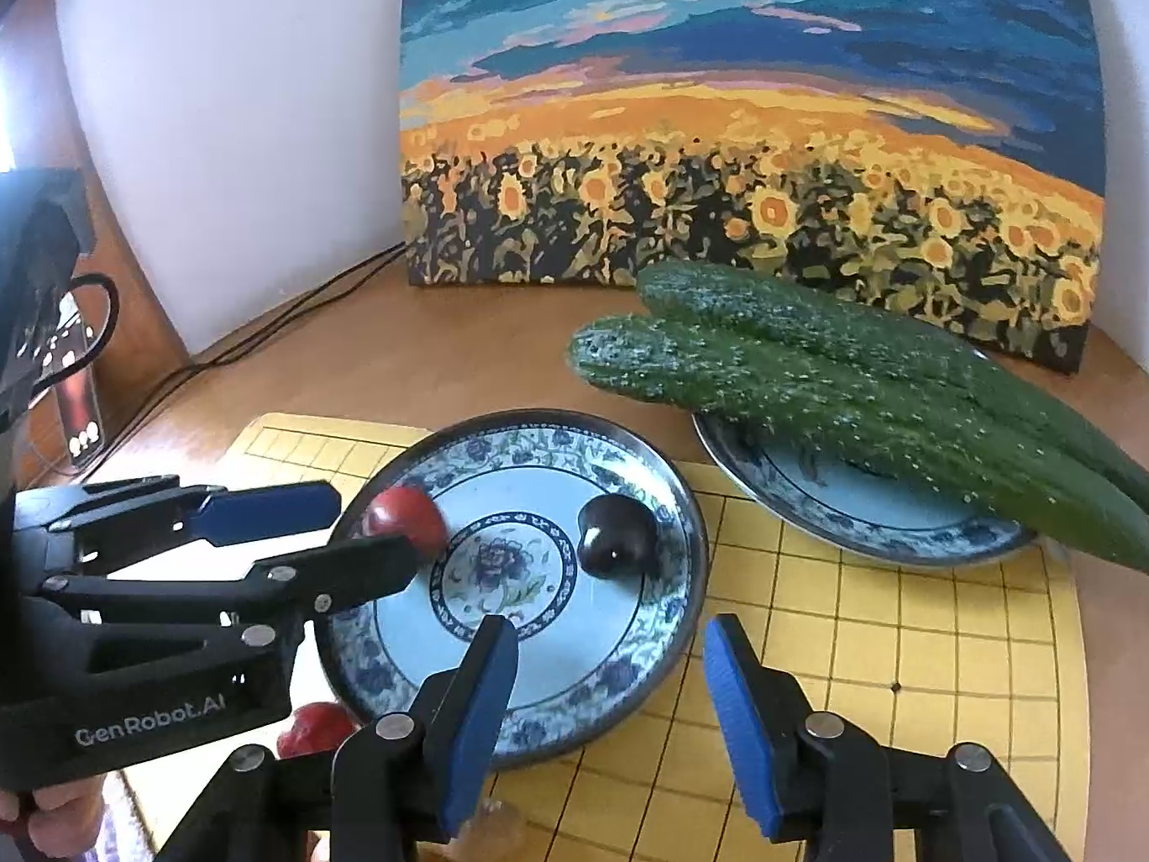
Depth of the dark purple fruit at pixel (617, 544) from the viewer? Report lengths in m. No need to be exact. About 0.16 m.
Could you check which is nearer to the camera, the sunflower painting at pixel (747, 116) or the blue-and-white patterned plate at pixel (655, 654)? The blue-and-white patterned plate.
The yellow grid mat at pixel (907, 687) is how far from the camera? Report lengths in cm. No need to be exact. About 14 cm.
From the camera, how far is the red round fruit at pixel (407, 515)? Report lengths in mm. About 176 mm.
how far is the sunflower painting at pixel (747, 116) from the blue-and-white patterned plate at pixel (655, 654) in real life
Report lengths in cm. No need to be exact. About 29 cm.
